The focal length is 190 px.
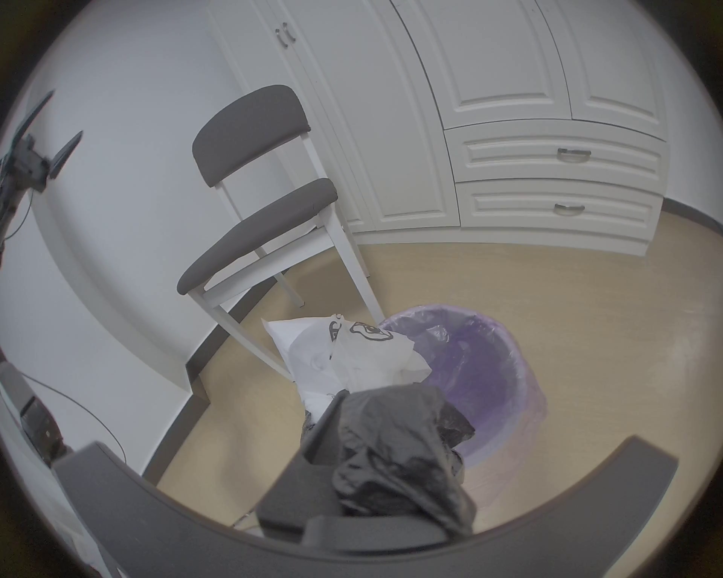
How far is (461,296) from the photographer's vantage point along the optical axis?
578 mm

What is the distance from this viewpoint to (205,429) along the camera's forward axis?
0.54 metres

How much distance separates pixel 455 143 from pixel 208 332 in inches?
53.24

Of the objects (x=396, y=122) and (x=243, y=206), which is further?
(x=243, y=206)

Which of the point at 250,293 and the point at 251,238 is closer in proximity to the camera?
the point at 251,238

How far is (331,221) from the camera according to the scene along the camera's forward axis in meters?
0.31

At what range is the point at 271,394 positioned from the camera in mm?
571

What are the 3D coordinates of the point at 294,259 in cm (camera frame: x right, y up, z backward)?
(-12.2, 5.5, -34.2)

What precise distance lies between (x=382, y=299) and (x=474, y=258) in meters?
0.38

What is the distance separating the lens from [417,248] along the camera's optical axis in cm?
86.2

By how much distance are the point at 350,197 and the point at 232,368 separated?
3.120 ft

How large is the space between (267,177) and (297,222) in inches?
41.95

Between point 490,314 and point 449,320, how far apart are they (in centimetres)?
30.9

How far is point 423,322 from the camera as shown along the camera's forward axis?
0.30 m

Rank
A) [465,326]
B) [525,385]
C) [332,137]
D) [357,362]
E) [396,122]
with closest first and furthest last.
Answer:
[357,362]
[525,385]
[465,326]
[396,122]
[332,137]

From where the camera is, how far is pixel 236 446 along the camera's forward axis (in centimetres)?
45.6

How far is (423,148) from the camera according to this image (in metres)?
0.56

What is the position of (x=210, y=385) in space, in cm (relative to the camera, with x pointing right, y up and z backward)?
(-70.3, -44.5, -70.9)

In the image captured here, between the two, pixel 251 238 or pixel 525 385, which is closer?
pixel 525 385

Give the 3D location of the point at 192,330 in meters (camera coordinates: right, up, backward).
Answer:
(-0.858, -0.208, -0.791)

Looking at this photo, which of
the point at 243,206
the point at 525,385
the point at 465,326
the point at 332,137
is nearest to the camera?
the point at 525,385

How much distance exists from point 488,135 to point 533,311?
0.53m

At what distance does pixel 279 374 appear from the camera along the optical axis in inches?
24.52
